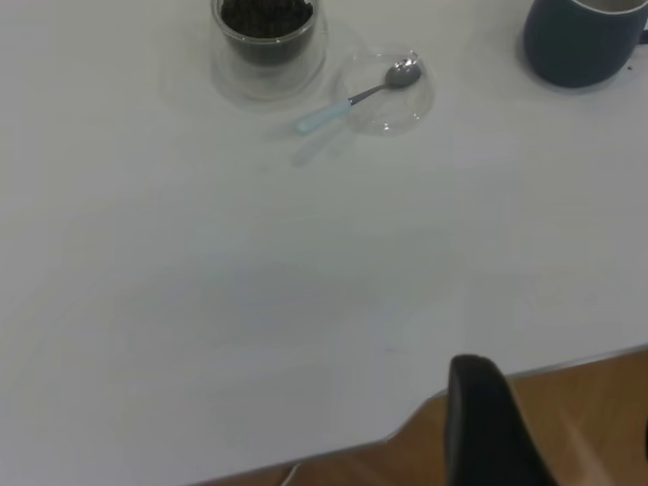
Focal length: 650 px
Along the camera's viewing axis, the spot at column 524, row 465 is nine centimetres out.
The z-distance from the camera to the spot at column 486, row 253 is fifty-two centimetres.
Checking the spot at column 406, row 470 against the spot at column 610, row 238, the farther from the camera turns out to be the spot at column 406, row 470.
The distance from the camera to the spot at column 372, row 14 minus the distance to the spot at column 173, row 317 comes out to thirteen centimetres.
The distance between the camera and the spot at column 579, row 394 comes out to one hundred twenty-five centimetres.
